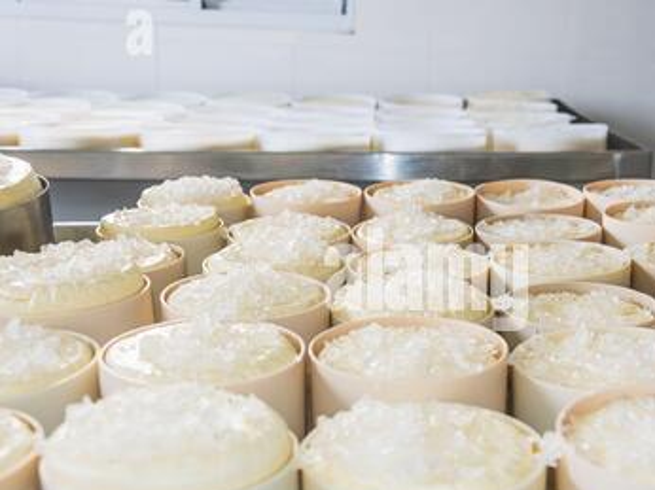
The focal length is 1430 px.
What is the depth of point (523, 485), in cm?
66.9
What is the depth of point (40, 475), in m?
0.668
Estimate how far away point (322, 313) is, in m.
0.908
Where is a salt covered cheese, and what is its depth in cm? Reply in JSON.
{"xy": [165, 447], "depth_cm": 66.1}
